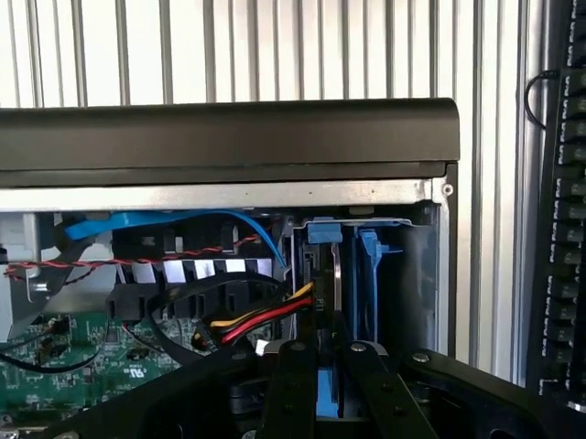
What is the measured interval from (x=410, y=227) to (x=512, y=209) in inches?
7.61

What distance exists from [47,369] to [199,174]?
0.27 m

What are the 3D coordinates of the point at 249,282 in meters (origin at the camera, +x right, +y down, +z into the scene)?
(-0.029, 0.039, 0.242)

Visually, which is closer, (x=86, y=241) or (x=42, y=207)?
(x=42, y=207)

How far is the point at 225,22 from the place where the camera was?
1.076ft

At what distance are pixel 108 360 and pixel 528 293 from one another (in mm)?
398

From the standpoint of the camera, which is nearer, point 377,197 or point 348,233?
point 377,197

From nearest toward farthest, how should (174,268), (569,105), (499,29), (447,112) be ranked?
(447,112), (174,268), (569,105), (499,29)

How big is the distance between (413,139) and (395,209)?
0.123 feet

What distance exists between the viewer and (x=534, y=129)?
0.33 metres

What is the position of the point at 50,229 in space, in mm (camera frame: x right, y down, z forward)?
(-127, 3, 187)

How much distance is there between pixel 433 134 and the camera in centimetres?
15.9

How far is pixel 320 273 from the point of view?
0.18 meters

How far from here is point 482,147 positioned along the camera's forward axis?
333mm

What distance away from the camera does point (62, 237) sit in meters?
0.19

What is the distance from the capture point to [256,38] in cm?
32.9

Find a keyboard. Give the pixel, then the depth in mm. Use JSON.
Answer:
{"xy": [559, 230], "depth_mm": 305}

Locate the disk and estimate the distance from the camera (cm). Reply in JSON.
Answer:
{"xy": [324, 230], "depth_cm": 17.5}

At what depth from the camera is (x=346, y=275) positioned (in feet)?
0.73
